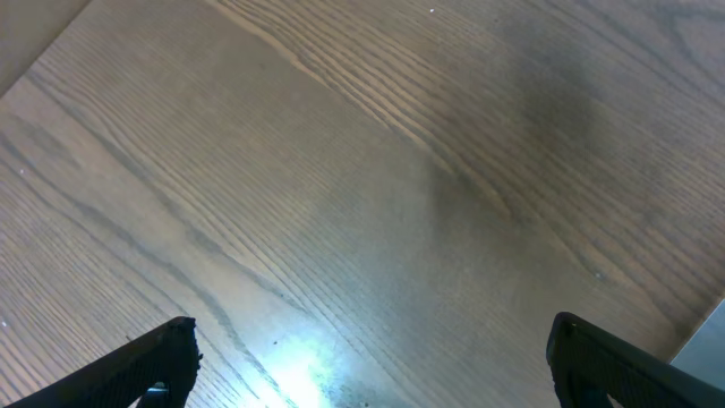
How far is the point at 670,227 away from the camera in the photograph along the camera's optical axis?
31.9cm

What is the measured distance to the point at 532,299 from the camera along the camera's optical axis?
1.046 ft

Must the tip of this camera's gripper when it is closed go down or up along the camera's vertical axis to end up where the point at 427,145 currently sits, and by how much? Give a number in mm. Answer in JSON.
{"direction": "up", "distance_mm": 91}

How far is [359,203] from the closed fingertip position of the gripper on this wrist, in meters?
0.257

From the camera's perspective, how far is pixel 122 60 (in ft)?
1.338

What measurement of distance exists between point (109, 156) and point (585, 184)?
0.476 m

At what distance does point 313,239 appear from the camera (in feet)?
1.141

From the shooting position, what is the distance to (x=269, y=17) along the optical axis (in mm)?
399

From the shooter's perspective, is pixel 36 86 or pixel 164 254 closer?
pixel 164 254

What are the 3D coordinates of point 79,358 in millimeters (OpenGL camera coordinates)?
(-273, -147, -349)

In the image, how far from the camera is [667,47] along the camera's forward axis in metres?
0.349

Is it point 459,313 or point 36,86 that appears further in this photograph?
point 36,86

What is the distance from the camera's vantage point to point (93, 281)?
1.188 ft

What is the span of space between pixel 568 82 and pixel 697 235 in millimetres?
175

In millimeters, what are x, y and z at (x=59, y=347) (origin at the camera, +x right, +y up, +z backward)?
(-296, -138, -353)

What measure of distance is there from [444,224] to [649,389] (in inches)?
10.93

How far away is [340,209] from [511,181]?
16.1 centimetres

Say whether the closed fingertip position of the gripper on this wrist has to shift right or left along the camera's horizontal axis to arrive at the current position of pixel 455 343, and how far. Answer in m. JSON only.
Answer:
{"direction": "right", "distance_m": 0.080}

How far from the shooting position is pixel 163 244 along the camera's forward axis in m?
0.362

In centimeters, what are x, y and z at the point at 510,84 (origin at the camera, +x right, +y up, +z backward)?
(14.2, 11.8, -35.7)

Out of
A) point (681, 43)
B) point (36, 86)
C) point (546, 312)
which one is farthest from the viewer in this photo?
point (36, 86)

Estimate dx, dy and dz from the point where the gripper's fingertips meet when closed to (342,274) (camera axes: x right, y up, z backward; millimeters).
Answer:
(-19, -30, -244)

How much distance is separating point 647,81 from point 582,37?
72 millimetres

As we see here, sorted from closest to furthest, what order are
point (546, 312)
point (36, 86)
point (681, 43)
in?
point (546, 312) < point (681, 43) < point (36, 86)

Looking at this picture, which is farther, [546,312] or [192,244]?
[192,244]

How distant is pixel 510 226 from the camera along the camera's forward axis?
1.089 feet

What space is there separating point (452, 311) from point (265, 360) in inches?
6.85
